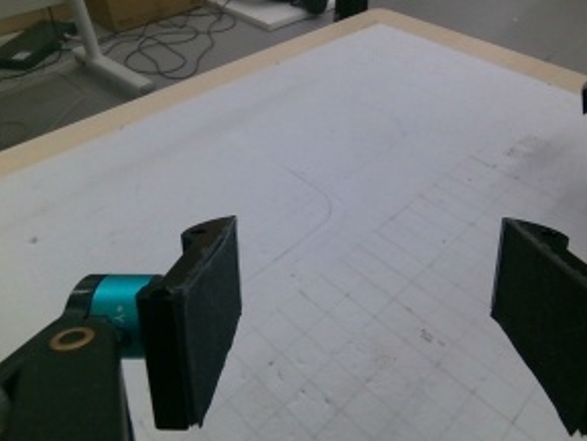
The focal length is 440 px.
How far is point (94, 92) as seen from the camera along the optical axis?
1780mm

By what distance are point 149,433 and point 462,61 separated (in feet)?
1.70

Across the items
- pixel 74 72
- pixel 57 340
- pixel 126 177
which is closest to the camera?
pixel 57 340

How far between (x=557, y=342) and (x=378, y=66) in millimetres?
500

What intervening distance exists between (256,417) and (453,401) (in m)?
0.11

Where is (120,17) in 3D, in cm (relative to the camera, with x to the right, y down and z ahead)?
(-82.4, -97.7, 218.9)

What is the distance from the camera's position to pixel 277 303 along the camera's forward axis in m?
0.28

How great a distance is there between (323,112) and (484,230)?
206 mm

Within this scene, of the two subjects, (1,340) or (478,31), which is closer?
(1,340)

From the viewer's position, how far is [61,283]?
0.990 ft

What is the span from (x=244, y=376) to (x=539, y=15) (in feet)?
9.25

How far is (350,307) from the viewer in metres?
0.28

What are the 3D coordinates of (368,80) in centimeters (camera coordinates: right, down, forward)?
(8.7, -16.0, 50.1)

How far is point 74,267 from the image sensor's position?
1.024 ft

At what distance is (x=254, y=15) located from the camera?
7.443ft

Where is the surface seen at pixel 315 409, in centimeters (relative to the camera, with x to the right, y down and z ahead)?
(1.2, 10.1, 23.4)

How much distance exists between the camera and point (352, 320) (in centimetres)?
27.4

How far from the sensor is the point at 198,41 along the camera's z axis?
213.0cm

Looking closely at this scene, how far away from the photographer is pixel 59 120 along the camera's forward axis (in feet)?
5.37

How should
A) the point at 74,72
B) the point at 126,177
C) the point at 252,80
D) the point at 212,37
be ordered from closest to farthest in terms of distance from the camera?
the point at 126,177, the point at 252,80, the point at 74,72, the point at 212,37

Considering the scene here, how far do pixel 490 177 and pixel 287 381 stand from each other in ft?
0.82

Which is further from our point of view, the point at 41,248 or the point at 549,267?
the point at 41,248

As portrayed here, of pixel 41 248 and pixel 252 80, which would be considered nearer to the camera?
pixel 41 248
